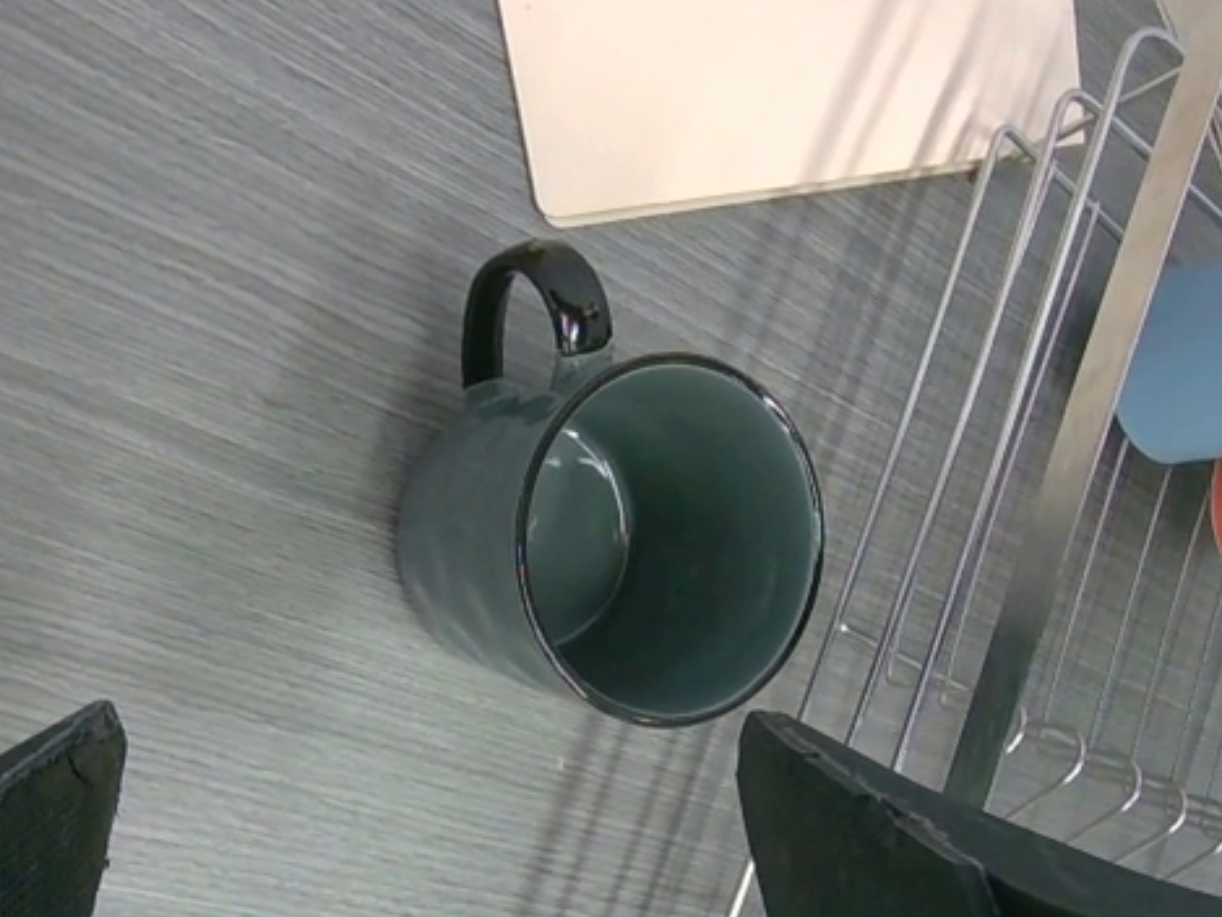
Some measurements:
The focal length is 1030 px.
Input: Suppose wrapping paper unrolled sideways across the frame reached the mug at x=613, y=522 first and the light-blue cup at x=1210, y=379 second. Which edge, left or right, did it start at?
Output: left
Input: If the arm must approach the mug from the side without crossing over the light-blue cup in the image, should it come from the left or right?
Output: left
